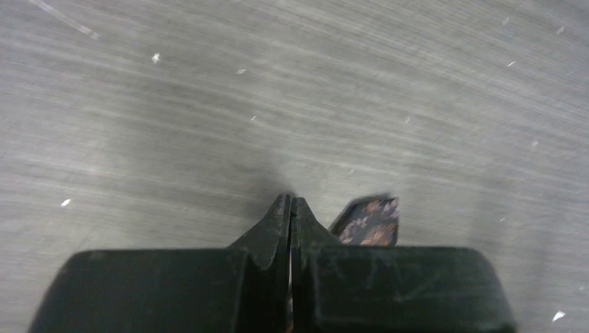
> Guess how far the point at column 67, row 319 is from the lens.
The distance from the camera to the point at column 67, row 319 comes out to 3.0 cm.
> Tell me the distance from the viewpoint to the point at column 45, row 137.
From where the picture was taken, the point at column 45, row 137 is about 12.2 cm away.
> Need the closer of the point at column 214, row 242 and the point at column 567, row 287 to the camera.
Depth-wise, of the point at column 214, row 242 and the point at column 567, row 287, the nearer is the point at column 214, row 242.
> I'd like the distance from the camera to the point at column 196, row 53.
The point at column 196, row 53 is at a depth of 13.2 cm.
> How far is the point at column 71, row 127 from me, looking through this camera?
The range from the camera to the point at column 71, row 127 is 12.4 cm.
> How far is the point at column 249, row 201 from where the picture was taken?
In camera coordinates, the point at column 249, row 201 has a depth of 14.7 cm.
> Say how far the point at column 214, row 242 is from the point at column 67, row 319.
The straight-line distance between the point at column 214, row 242 and the point at column 67, row 319 is 11.8 cm.
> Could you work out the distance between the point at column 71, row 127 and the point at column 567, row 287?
The distance separating the point at column 71, row 127 and the point at column 567, row 287 is roughly 32.0 cm.
